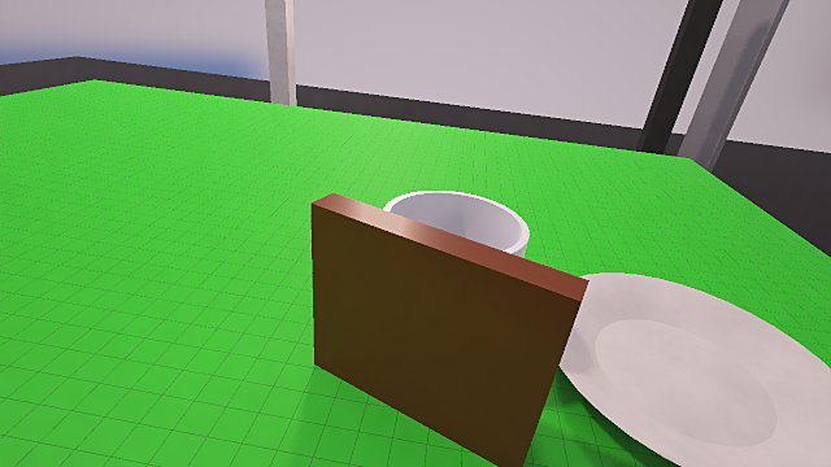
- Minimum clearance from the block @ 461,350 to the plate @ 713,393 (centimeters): 4.5 centimeters
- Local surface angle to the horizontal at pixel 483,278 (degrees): 90 deg
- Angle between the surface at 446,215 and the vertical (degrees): 0 deg
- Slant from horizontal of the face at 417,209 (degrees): 90 deg
